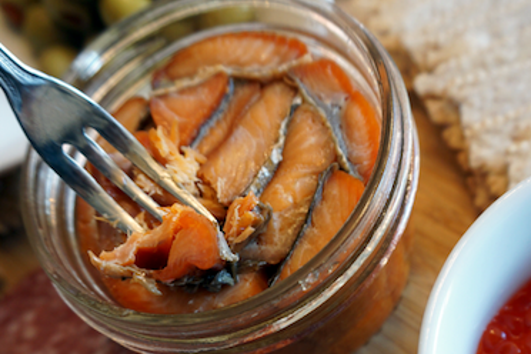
**distance from camera to the smoked salmon fillet at (293,186) in centimeters?**
18.4 centimetres

**Can you estimate how far the smoked salmon fillet at (293,186) is from point (299,217) in centimeters?**
0.7 centimetres

**Find the depth of point (24,297). Answer in centimeters.**
24.0 centimetres

**What depth does the camera see point (360,241) at in centimeters?**
17.3 centimetres

